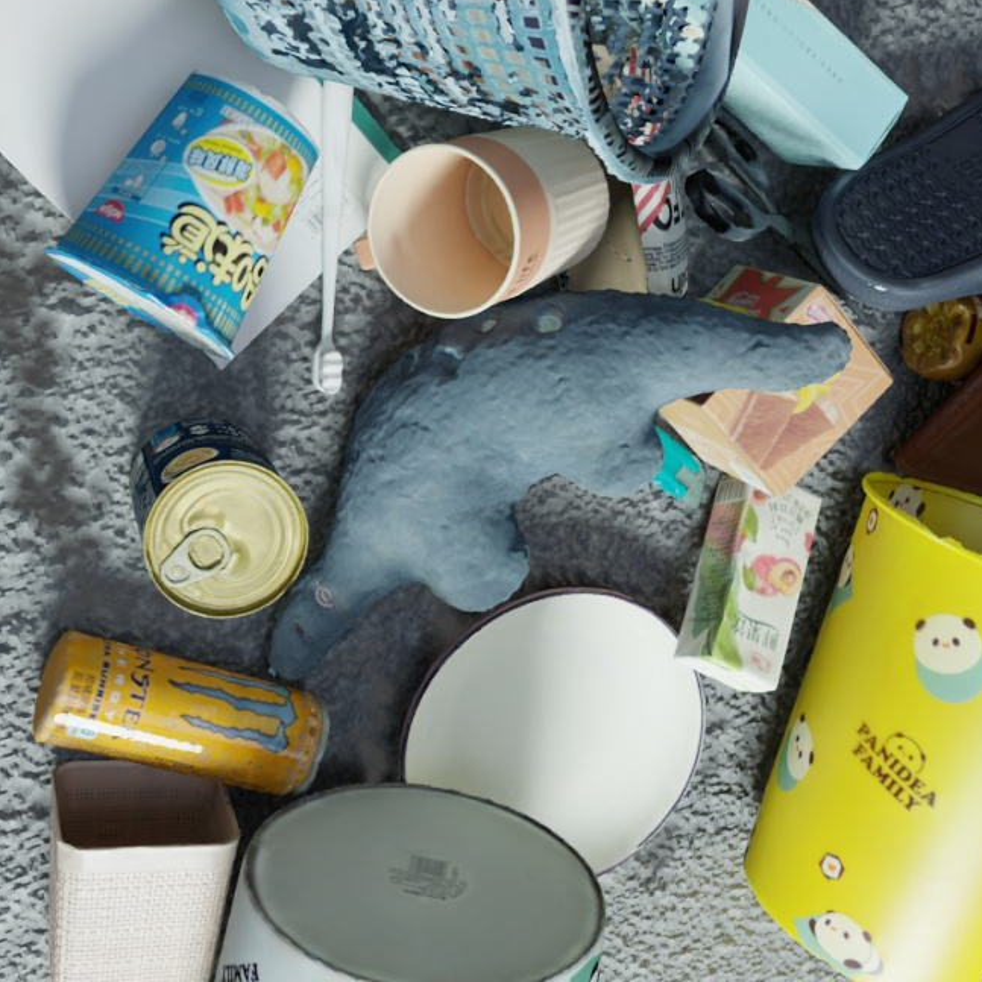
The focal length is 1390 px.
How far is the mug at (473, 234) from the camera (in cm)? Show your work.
Endpoints: (367, 215), (609, 215)
Real span ≈ 12.2 cm
Apparent span = 609 - 367 = 242 px
Distance = focal length × real span / apparent span = 1390 × 12.2 / 242 = 70.1 cm
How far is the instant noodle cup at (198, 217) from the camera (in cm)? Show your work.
Endpoints: (255, 91), (134, 314)
Real span ≈ 11.8 cm
Apparent span = √((255 - 134)² + (314 - 91)²) = 254 px
Distance = focal length × real span / apparent span = 1390 × 11.8 / 254 = 64.6 cm
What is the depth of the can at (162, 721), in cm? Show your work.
Endpoints: (40, 684), (325, 745)
Real span ≈ 15.4 cm
Apparent span = √((325 - 40)² + (745 - 684)²) = 291 px
Distance = focal length × real span / apparent span = 1390 × 15.4 / 291 = 73.6 cm
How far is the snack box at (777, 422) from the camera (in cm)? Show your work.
Endpoints: (834, 296), (690, 449)
Real span ≈ 11.9 cm
Apparent span = √((834 - 690)² + (449 - 296)²) = 210 px
Distance = focal length × real span / apparent span = 1390 × 11.9 / 210 = 78.8 cm
